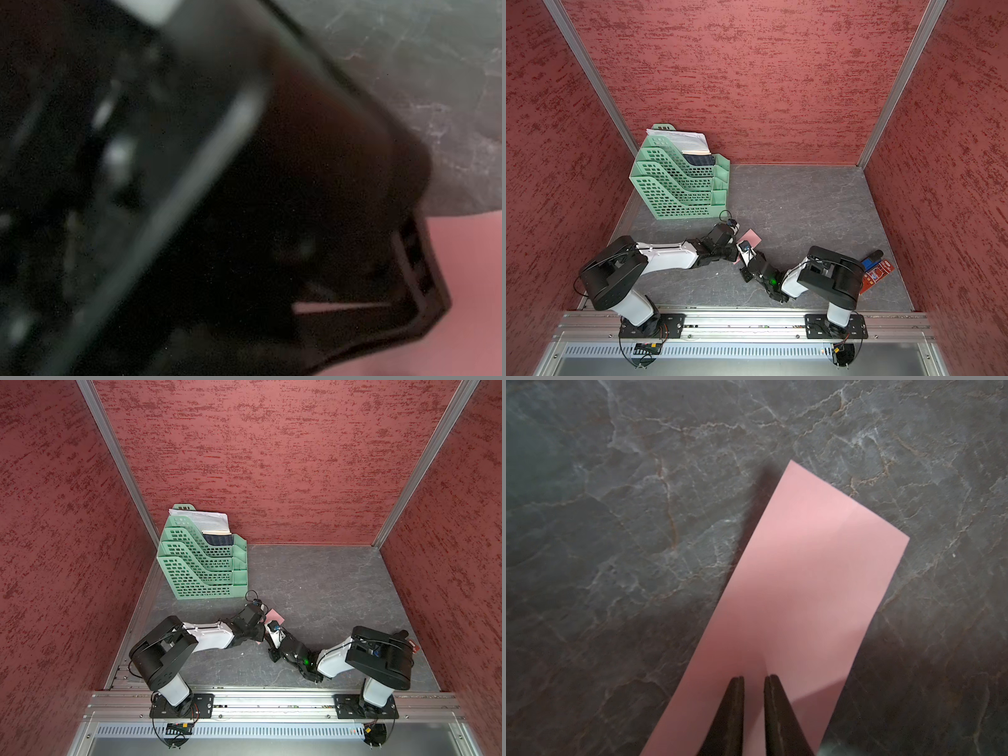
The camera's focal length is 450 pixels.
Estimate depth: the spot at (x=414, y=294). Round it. Approximately 10cm.
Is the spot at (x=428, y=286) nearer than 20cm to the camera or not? Yes
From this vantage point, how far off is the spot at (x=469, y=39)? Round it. 19cm from the camera.
